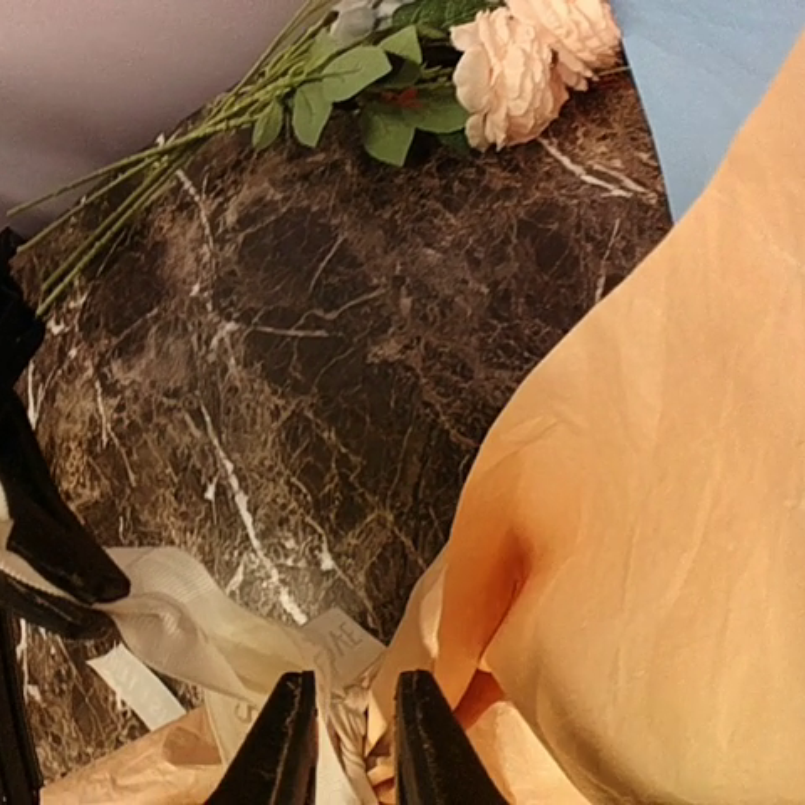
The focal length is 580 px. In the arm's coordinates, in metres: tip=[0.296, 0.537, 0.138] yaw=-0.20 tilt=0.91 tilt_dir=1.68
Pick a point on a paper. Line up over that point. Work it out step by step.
Paper: pixel (676, 569)
Where the gripper would land: (424, 677)
Offset right in the image: about 0.053 m
Offset up in the image: about 0.016 m
Image right, in the arm's axes = (cos(yaw), sin(yaw)) = (cos(-0.20), sin(-0.20)) = (0.980, -0.199)
Image up, in the arm's axes = (-sin(yaw), cos(yaw)) = (0.199, 0.980)
Move = offset right * image right + offset up * image up = 0.053 * (0.980, -0.199) + 0.016 * (0.199, 0.980) = (0.055, 0.005) m
Target = tip + move = (0.296, 0.537) + (0.055, 0.005) = (0.351, 0.542) m
Distance to move = sqrt(0.055^2 + 0.005^2) = 0.055 m
Lined up to begin with (within 0.02 m)? 0.055 >= 0.02, so no
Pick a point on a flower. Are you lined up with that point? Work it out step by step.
Flower: pixel (508, 83)
Where the gripper would land: (424, 677)
Offset right in the image: about 0.050 m
Offset up in the image: about 0.244 m
Image right, in the arm's axes = (cos(yaw), sin(yaw)) = (cos(-0.20), sin(-0.20)) = (0.980, -0.199)
Image up, in the arm's axes = (-sin(yaw), cos(yaw)) = (0.199, 0.980)
Move = offset right * image right + offset up * image up = 0.050 * (0.980, -0.199) + 0.244 * (0.199, 0.980) = (0.098, 0.229) m
Target = tip + move = (0.296, 0.537) + (0.098, 0.229) = (0.394, 0.766) m
Distance to move = sqrt(0.098^2 + 0.229^2) = 0.249 m
Lined up (within 0.02 m)? 0.249 >= 0.02, so no
